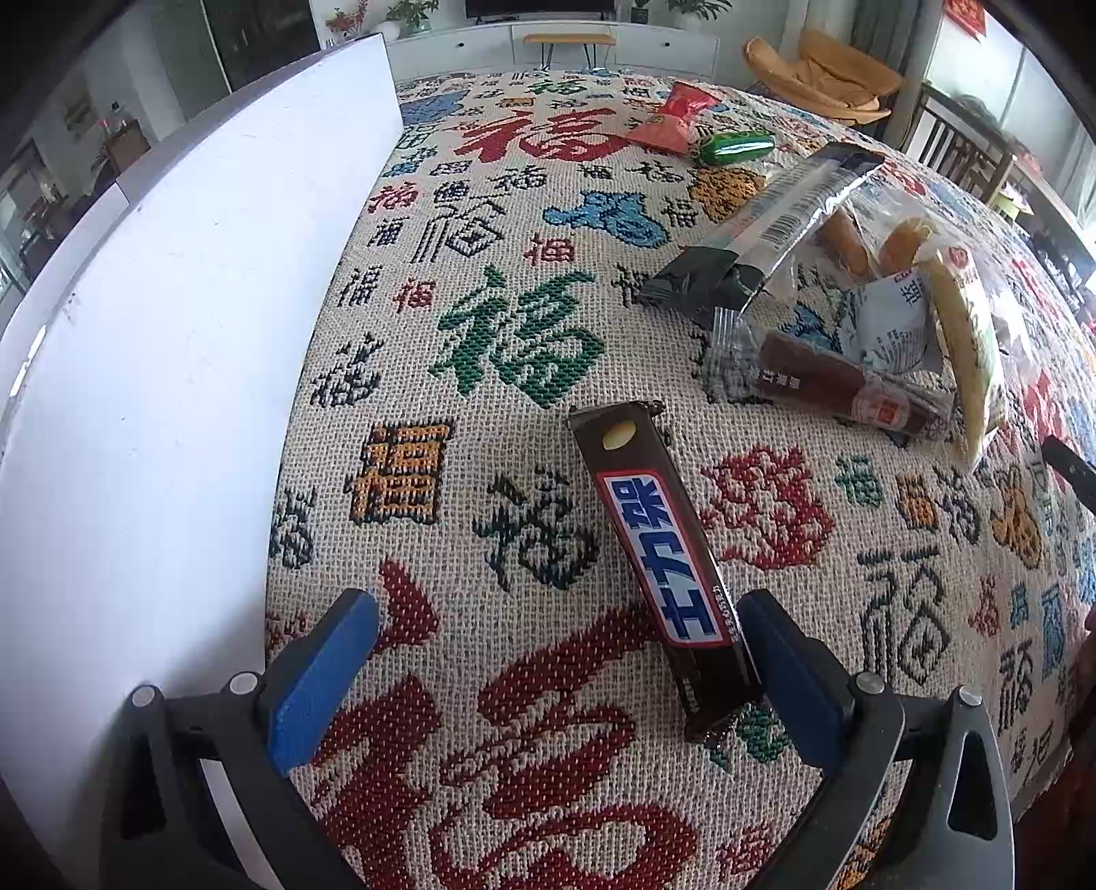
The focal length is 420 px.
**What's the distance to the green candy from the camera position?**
198 mm

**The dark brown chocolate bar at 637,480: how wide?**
20 mm

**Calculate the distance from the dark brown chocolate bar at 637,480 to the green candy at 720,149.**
245 mm

